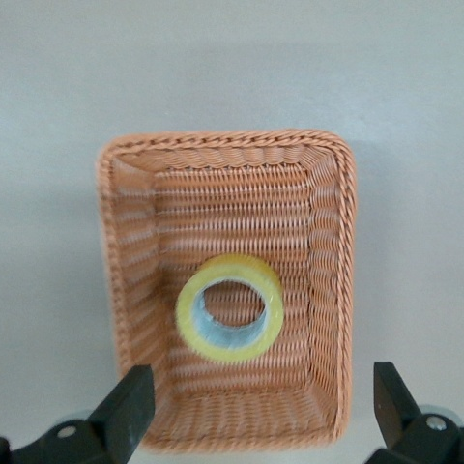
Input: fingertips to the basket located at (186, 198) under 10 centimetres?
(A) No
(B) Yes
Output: (A) No
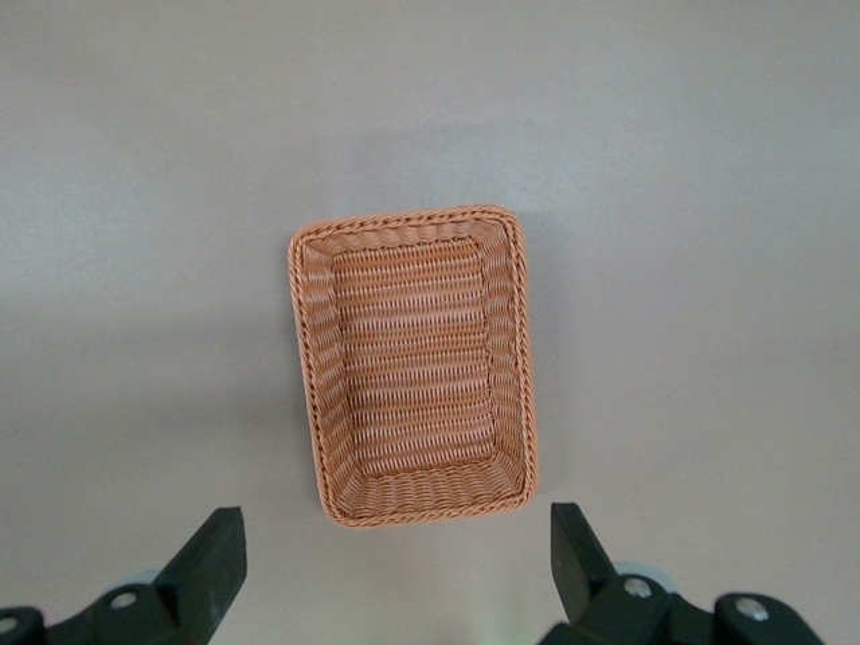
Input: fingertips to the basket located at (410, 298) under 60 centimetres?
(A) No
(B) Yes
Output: (B) Yes
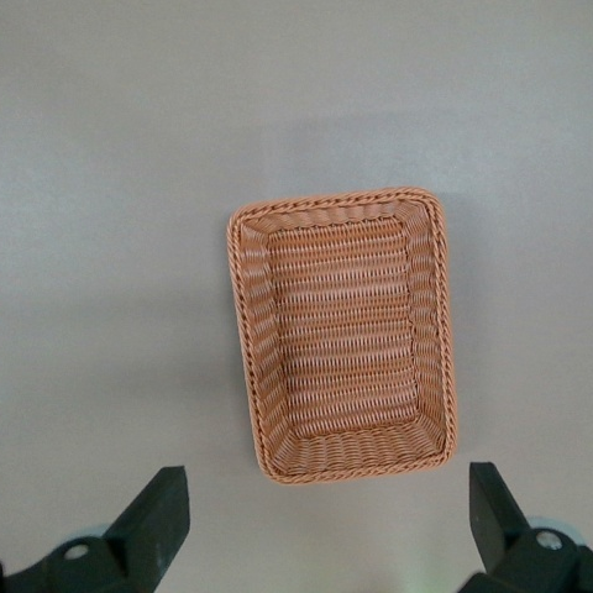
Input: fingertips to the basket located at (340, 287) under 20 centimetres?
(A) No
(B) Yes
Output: (A) No
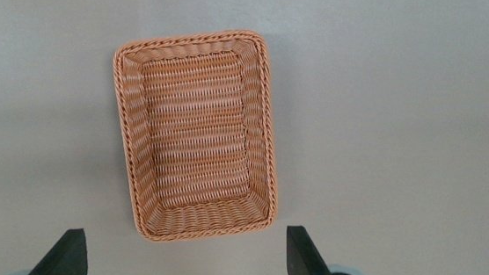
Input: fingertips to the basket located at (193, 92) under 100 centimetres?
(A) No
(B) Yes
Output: (B) Yes
